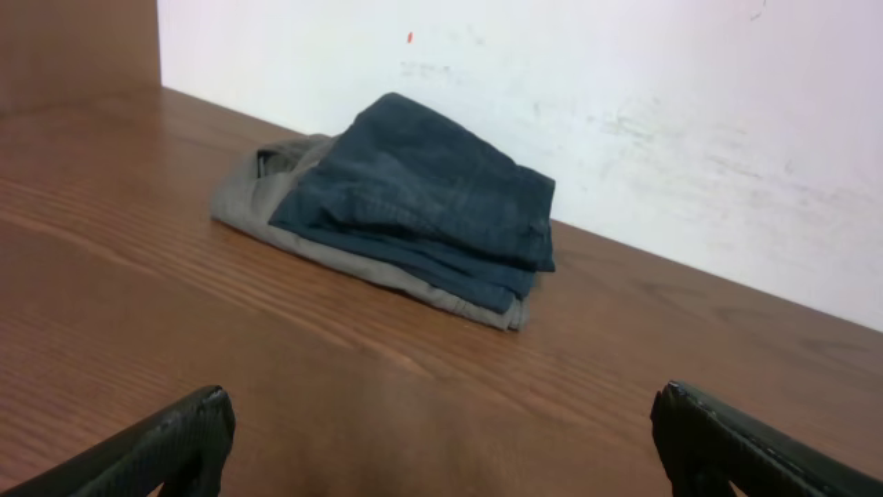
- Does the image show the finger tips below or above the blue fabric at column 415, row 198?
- below
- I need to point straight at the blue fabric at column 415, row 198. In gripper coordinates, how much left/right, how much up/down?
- left: 25 mm, down: 61 mm
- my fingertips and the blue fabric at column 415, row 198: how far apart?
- around 309 mm
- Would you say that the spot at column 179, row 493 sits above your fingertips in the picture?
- no
